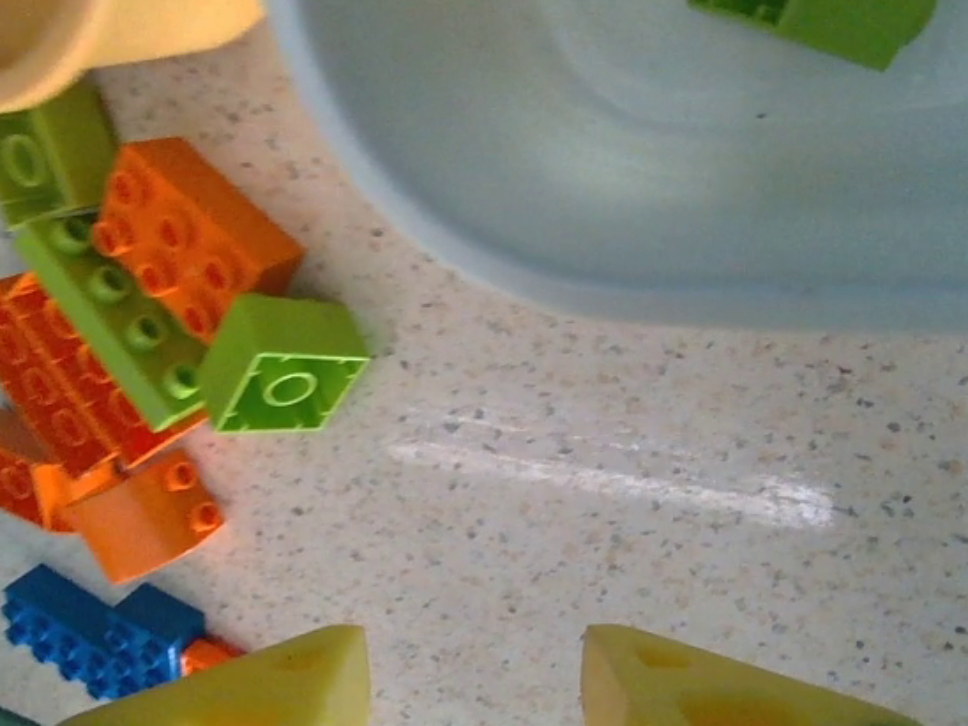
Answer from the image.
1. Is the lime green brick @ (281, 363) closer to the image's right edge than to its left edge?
no
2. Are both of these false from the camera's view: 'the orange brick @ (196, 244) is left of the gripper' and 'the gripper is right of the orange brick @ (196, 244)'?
no
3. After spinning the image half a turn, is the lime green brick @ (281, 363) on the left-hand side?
no
